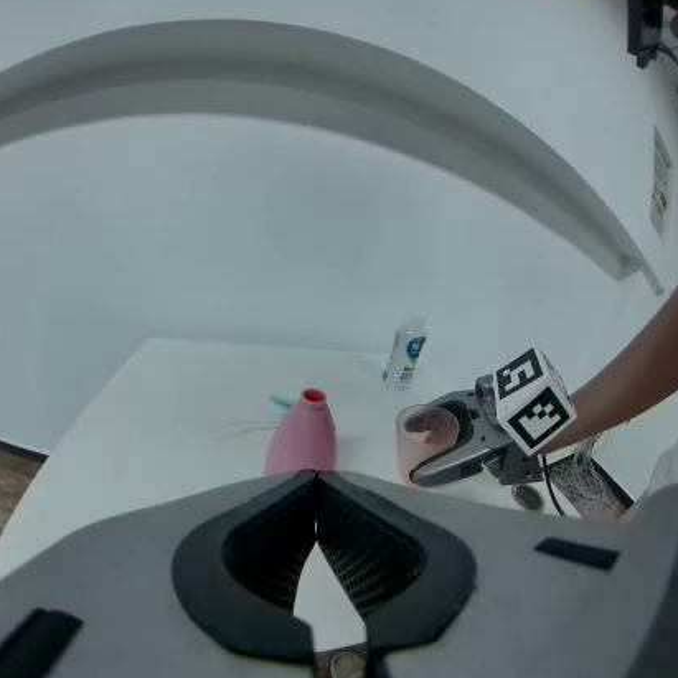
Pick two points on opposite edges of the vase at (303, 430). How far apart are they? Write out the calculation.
True span ≈ 6.5 cm
Edges: (273, 433), (336, 428)
Span in the image = sqrt((336 - 273)^2 + (433 - 428)^2) = 63 px
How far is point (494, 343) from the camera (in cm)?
85.2
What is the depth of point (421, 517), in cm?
6.7
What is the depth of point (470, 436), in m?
0.25
